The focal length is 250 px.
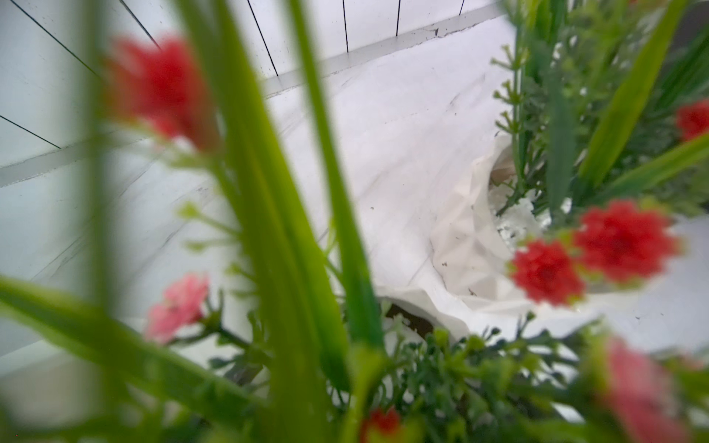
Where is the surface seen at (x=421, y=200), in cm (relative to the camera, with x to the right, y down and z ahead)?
(4.1, -1.5, 18.0)

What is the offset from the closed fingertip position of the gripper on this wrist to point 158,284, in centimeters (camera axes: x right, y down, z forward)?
(-13.5, -1.2, 6.6)

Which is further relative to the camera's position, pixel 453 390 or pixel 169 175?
pixel 169 175

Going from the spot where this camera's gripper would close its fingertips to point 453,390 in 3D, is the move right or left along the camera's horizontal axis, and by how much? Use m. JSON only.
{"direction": "right", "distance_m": 0.022}

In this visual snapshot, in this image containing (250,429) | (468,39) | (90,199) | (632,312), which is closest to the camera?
(250,429)

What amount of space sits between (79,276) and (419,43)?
307 millimetres

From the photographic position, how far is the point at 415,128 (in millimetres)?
197

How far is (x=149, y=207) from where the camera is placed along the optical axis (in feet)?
0.582

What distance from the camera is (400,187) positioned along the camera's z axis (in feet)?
0.599

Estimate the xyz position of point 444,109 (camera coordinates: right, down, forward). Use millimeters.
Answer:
(65, -86, 202)

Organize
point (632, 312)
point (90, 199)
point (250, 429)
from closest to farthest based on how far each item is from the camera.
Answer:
point (250, 429)
point (632, 312)
point (90, 199)

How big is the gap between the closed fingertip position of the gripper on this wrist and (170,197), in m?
0.178

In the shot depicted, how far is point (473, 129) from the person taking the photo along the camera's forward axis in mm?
197

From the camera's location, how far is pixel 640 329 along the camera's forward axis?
0.156 m

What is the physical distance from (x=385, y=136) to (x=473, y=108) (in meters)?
0.076

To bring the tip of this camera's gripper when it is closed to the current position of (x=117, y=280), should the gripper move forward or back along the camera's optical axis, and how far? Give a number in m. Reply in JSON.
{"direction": "forward", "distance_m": 0.067}

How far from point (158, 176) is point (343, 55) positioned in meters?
0.177

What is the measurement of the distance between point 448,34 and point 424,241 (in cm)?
18.5

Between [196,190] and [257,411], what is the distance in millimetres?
166

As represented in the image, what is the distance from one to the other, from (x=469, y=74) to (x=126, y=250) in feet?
0.948

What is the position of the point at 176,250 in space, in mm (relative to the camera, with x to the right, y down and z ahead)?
(-128, 18, 168)

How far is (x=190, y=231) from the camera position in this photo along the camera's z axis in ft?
0.565

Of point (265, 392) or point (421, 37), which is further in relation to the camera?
point (421, 37)

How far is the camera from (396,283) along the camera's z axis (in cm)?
16.3

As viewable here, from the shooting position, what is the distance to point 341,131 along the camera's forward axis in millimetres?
196

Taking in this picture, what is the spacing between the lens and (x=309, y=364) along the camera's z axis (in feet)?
0.252
